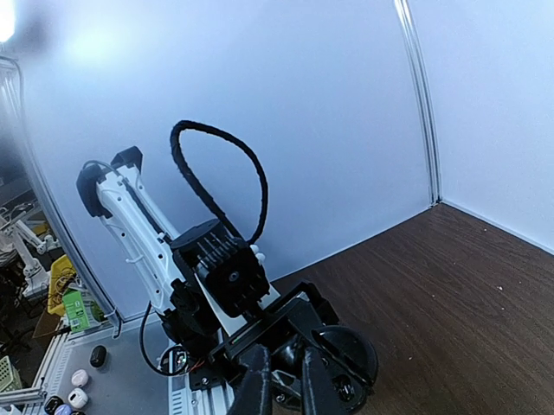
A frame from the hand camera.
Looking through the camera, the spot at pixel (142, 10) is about 19.1 in away.
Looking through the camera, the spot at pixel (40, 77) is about 18.0 in away.
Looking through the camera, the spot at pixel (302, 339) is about 7.1 in away.
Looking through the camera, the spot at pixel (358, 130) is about 28.4 in away.
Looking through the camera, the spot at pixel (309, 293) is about 9.0 in away.
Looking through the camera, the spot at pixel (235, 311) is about 7.2 in away.
